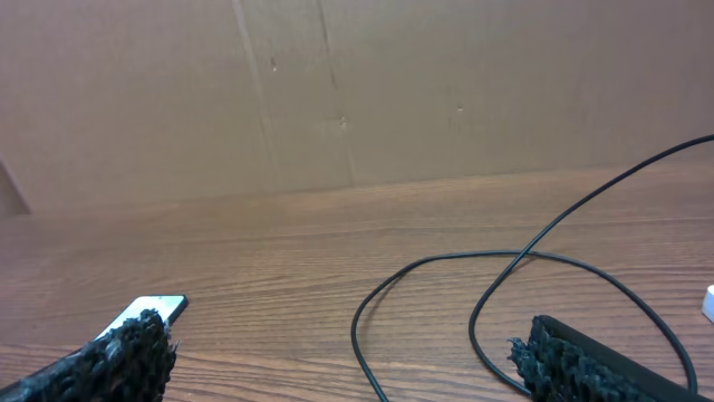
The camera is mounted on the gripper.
Question: fingertips to the phone, forward component along the tool axis only?
a: 17.3 inches
b: 10.2 inches
Answer: b

Question: Relative to the gripper, is the phone on the left?
a: Yes
b: No
Answer: a

